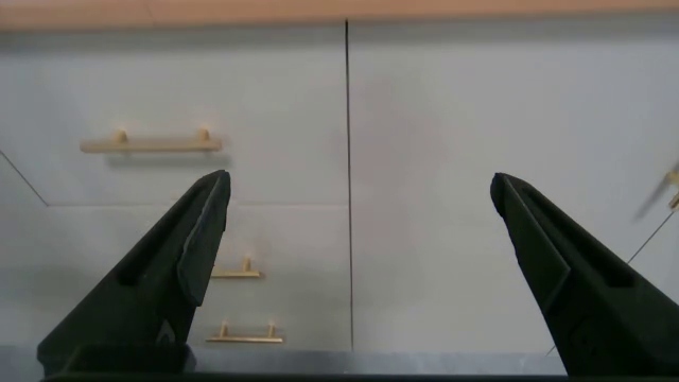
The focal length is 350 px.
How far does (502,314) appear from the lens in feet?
2.198

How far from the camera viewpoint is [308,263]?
53.3 centimetres

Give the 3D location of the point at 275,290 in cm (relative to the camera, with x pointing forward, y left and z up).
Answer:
(59.6, 10.8, -17.0)

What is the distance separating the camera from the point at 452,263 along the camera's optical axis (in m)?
0.533

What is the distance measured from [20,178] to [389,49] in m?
0.447

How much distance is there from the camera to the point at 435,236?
0.481 metres

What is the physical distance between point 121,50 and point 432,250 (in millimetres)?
438

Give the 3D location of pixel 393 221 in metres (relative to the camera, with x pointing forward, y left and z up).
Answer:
(0.458, -0.072, -0.040)

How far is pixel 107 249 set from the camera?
513 millimetres

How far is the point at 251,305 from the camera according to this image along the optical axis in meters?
0.639

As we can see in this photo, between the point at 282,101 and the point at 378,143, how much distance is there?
0.108m

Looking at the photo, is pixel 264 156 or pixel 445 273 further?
pixel 445 273

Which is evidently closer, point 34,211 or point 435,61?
point 435,61

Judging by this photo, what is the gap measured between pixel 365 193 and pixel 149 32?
0.269 meters

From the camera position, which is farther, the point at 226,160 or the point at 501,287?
the point at 501,287

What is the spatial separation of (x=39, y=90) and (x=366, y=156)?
0.320m

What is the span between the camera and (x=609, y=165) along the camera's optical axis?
388 mm

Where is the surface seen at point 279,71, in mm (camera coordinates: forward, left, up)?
(308, 52, 106)

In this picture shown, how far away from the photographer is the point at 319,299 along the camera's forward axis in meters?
0.617

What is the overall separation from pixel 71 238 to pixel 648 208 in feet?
2.578

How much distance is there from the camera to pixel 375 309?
25.36 inches
